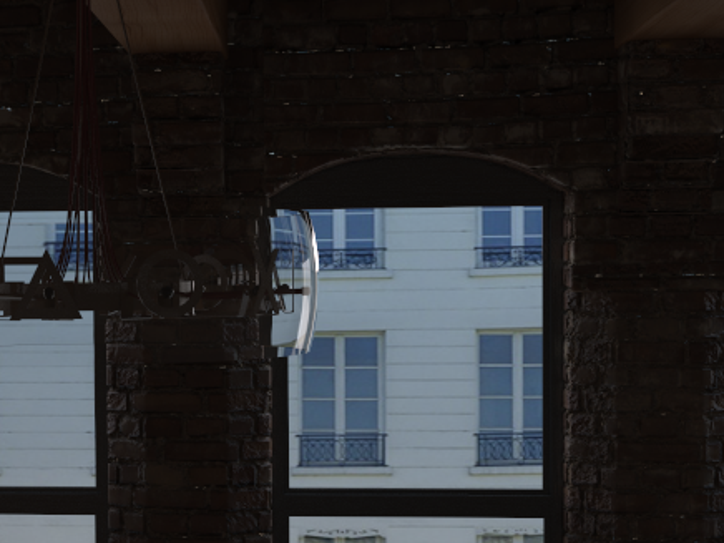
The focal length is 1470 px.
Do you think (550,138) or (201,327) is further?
(550,138)

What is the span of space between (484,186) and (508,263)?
26cm

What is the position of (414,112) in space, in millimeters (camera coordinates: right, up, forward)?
(156, 490, 4623)

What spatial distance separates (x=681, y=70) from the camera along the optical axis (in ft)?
14.6

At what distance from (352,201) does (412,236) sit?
0.23 metres

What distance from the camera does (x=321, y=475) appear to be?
4850 mm

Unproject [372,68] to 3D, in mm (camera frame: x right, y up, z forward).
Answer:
(29, 625, 4622)

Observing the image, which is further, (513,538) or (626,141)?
(513,538)

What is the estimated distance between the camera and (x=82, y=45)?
2.53 m

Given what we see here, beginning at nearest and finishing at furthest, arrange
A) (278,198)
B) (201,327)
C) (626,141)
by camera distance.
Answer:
(201,327), (626,141), (278,198)

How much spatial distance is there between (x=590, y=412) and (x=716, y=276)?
563 millimetres

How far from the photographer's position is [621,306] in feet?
15.3

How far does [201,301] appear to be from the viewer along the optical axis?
2.21m

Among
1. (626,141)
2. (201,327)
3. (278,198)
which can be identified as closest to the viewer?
(201,327)

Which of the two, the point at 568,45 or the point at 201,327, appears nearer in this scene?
the point at 201,327

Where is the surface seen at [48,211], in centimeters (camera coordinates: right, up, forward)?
(-46, 9, 215)

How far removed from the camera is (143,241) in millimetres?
2169

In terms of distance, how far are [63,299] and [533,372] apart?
2.92 m

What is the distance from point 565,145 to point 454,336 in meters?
0.71

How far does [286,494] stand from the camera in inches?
190

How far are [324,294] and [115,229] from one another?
271 cm

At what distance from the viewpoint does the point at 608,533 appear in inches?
185

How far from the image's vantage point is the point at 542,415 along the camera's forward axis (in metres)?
4.87
